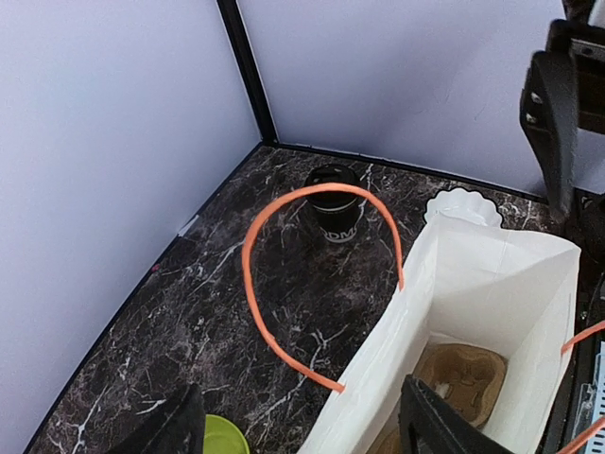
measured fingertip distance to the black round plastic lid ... 42.6 cm
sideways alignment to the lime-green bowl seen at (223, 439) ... 9.8 cm left
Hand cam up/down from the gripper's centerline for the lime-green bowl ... down
